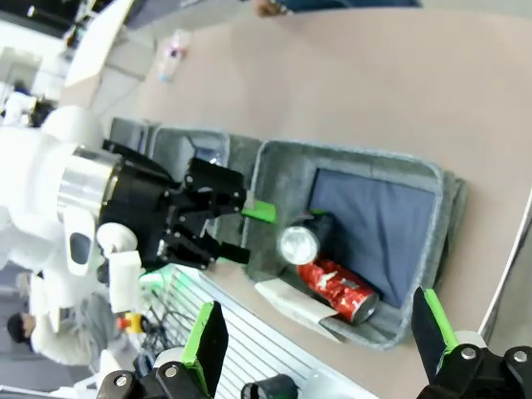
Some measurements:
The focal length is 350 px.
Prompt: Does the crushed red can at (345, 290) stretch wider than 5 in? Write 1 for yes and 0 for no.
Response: 0

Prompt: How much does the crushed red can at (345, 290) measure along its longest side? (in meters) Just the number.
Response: 0.112

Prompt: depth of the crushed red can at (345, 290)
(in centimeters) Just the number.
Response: 45.8

